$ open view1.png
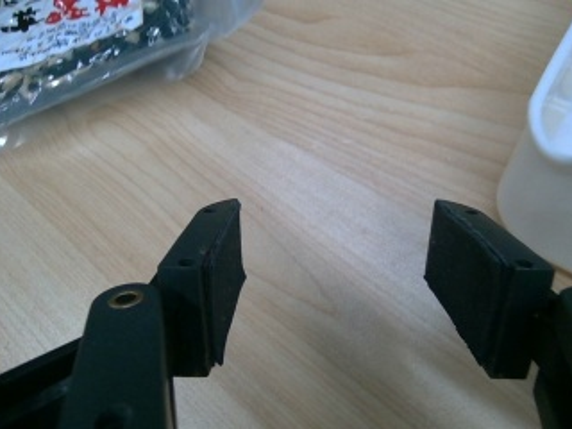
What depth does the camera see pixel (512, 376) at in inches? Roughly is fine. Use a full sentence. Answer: The camera is separated from pixel (512, 376) by 3 inches.
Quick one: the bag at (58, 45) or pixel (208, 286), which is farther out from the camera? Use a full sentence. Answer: As for pixel (208, 286) and the bag at (58, 45), the farther away is the bag at (58, 45).
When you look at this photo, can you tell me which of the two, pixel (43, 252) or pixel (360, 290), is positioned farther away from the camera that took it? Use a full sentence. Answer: When pixel (43, 252) and pixel (360, 290) are compared by camera distance, the farther is pixel (43, 252).
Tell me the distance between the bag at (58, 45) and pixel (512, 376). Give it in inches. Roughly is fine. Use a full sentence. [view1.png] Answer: A straight line from the bag at (58, 45) to pixel (512, 376) would be 9 inches long.
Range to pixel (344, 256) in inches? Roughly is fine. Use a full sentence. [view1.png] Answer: Pixel (344, 256) appears at a camera distance of 6 inches.
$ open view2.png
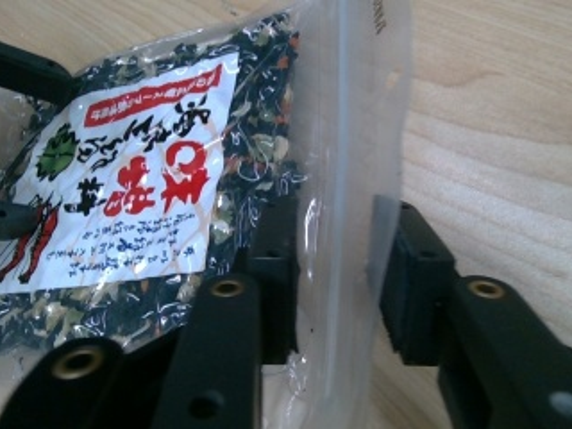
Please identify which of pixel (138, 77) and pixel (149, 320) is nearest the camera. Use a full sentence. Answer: Of pixel (138, 77) and pixel (149, 320), the camera is closer to pixel (149, 320).
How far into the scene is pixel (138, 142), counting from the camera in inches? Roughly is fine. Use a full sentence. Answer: The distance between the lens and pixel (138, 142) is 7 inches.
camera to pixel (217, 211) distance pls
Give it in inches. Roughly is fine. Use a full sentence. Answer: The camera sees pixel (217, 211) at a depth of 5 inches.
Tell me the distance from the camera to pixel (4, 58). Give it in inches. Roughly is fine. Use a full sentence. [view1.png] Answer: Looking through the camera, pixel (4, 58) is about 8 inches away.
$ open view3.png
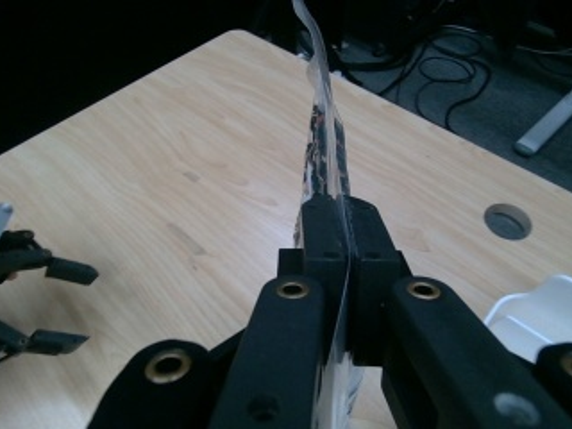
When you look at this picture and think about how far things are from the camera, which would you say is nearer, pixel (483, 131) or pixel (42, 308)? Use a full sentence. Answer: Between pixel (483, 131) and pixel (42, 308), the one closer to the camera is pixel (42, 308).
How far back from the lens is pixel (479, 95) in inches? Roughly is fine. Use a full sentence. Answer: Along the camera's viewing axis, pixel (479, 95) is 56 inches out.
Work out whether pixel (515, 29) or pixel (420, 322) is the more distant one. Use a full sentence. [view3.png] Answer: Of the pair pixel (515, 29) and pixel (420, 322), the one farther out is pixel (515, 29).
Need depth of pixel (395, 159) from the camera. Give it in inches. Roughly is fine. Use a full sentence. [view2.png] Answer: In camera coordinates, pixel (395, 159) has a depth of 5 inches.
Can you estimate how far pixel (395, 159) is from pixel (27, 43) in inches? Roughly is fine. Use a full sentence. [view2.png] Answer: A straight line from pixel (27, 43) to pixel (395, 159) would be 11 inches long.
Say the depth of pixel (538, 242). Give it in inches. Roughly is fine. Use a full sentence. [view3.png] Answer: Pixel (538, 242) lies at roughly 15 inches from the camera.
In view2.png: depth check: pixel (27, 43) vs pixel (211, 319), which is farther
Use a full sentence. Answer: Comparing pixel (211, 319) and pixel (27, 43), the more distant object is pixel (27, 43).
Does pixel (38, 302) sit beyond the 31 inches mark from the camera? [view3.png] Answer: no
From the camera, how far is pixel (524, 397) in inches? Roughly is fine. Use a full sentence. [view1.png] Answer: By my estimate, pixel (524, 397) is 5 inches from the camera.
